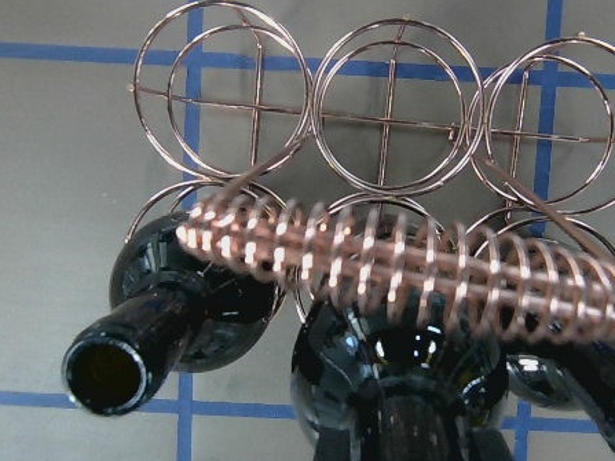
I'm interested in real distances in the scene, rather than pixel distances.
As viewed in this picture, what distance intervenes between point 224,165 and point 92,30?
0.403 feet

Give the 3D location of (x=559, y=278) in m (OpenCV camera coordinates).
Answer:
(0.053, 0.010, 0.129)

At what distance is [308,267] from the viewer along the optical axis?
0.395ft

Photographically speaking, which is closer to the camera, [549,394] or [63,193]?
[549,394]

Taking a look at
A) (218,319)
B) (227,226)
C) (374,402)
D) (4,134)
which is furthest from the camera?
(4,134)

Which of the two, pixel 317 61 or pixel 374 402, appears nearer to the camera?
pixel 374 402

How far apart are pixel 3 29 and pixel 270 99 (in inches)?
7.13

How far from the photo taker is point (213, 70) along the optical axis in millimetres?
429

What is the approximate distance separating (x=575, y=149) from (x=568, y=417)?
188 mm

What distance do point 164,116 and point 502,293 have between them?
1.141ft

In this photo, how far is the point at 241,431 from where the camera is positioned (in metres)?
0.454

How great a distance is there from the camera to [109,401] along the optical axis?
0.190 meters

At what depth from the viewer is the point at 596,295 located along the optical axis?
12.8cm

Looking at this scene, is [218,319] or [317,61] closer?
[218,319]

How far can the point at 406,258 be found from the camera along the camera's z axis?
0.125 m

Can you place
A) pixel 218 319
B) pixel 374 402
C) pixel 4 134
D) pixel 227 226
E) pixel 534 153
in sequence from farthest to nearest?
pixel 4 134 → pixel 534 153 → pixel 218 319 → pixel 374 402 → pixel 227 226

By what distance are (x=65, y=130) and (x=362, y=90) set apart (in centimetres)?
20.0

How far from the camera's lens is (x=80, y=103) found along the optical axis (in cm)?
43.9

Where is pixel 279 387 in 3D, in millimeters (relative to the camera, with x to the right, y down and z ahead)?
(-19, 110, 448)

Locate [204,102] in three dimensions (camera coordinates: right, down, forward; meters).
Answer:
(-0.068, -0.085, 0.428)

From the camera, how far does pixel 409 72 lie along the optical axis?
0.418 metres

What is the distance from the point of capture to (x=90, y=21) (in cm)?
43.2

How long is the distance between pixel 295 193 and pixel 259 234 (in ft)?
1.027
